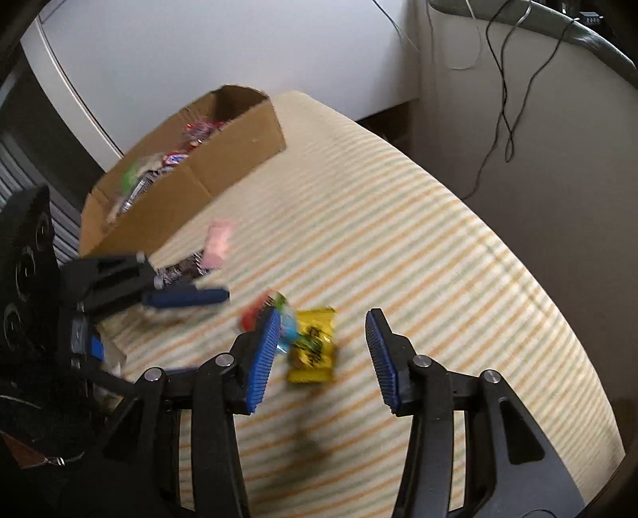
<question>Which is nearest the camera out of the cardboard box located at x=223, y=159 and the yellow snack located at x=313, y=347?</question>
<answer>The yellow snack</answer>
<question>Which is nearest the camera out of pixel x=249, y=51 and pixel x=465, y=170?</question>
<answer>Pixel x=249, y=51</answer>
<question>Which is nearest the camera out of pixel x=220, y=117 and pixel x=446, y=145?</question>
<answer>Pixel x=220, y=117</answer>
